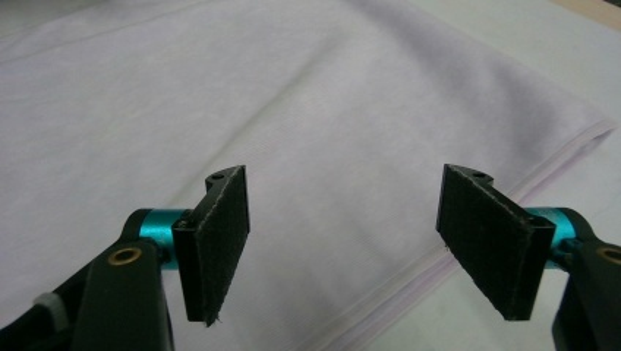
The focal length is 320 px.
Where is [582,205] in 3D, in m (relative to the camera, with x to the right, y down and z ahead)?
(0.142, 0.016, 0.165)

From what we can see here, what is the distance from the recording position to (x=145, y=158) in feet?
0.631

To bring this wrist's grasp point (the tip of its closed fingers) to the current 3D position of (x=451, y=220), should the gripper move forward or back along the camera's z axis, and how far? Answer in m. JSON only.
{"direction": "back", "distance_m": 0.018}

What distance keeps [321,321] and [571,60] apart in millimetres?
247

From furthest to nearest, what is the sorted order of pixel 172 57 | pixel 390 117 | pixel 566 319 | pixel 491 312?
pixel 172 57 → pixel 390 117 → pixel 491 312 → pixel 566 319

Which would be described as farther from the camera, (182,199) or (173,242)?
(182,199)

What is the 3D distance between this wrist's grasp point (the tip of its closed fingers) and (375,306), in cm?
6.4

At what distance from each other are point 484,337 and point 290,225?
9.9 cm

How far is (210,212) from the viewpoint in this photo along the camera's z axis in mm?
74

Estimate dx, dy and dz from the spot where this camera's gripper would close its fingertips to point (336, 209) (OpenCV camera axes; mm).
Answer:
(5, 12, 57)

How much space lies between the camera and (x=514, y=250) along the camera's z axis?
68 mm

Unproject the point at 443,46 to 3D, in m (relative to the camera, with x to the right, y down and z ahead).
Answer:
(0.100, -0.097, 0.239)

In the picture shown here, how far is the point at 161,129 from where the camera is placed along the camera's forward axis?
20.5 centimetres

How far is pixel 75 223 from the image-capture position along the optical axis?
0.562ft

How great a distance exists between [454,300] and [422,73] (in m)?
0.152

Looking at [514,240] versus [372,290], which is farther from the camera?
[372,290]

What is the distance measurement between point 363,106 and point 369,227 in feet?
0.281

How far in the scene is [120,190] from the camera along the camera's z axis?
0.593 feet

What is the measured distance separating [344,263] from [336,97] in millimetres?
113

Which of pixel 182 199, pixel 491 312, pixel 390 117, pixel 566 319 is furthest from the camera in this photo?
pixel 390 117

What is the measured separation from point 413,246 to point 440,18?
0.201 meters

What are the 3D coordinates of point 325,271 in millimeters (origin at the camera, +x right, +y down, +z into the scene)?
(8, 46, 152)

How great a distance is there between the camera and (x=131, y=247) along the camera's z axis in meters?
0.068

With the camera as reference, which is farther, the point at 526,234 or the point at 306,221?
the point at 306,221

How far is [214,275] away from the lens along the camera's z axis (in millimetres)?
73

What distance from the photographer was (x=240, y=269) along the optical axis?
0.154 m

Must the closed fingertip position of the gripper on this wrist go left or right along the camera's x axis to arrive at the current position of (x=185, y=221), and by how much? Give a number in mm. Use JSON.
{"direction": "left", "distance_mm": 37}
